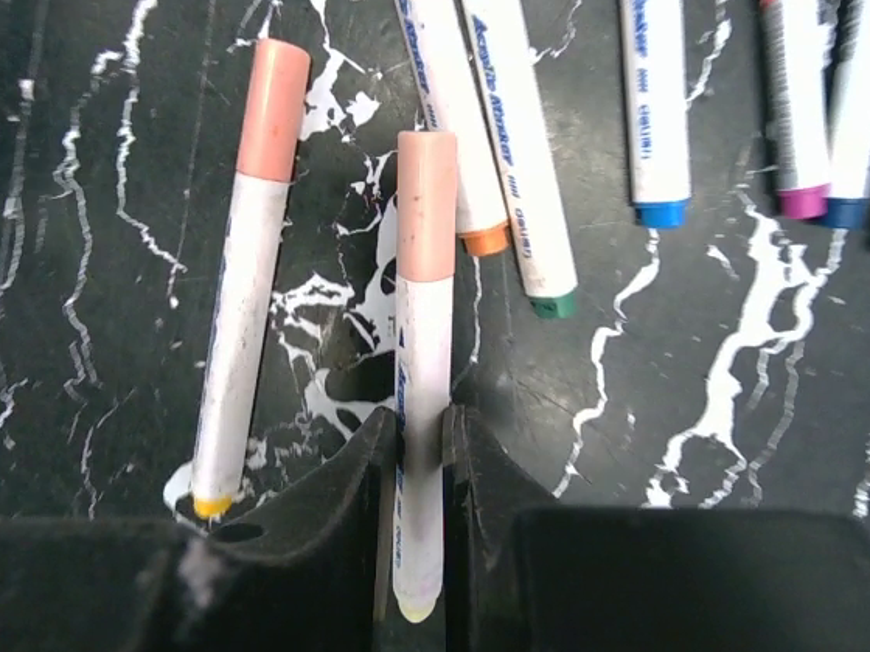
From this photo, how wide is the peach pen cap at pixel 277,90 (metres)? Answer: ~0.013 m.
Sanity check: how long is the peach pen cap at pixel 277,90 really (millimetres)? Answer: ~30 mm.
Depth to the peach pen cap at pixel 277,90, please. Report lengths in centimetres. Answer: ~13.5 cm.
